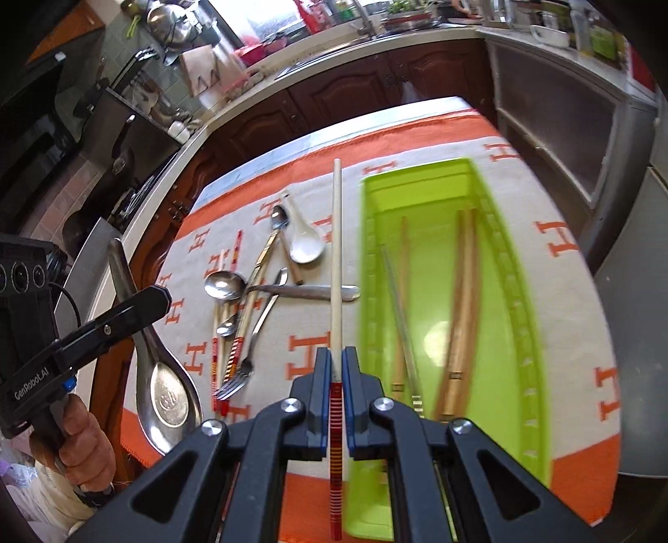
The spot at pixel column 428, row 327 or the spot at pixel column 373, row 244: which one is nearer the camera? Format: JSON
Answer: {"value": "spot at pixel column 428, row 327"}
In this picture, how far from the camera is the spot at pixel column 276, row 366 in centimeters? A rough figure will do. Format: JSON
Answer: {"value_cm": 23}
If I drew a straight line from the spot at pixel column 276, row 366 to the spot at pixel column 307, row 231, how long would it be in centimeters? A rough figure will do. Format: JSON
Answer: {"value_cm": 16}
